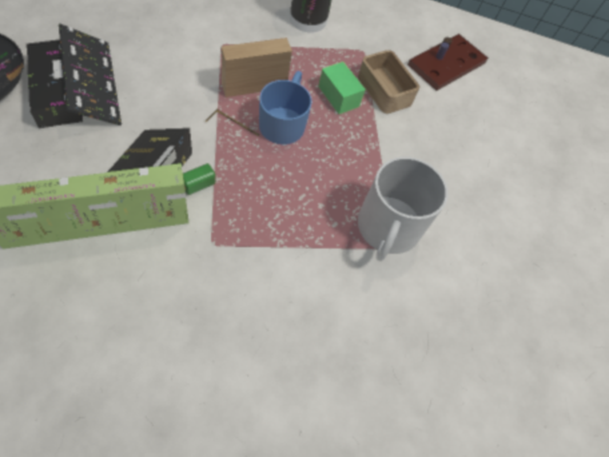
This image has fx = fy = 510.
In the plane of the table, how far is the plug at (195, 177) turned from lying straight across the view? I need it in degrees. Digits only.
32
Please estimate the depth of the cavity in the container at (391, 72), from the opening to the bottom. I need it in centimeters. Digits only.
3
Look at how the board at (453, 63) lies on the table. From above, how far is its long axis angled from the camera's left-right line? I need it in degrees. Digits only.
37
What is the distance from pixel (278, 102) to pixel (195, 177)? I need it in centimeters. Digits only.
18
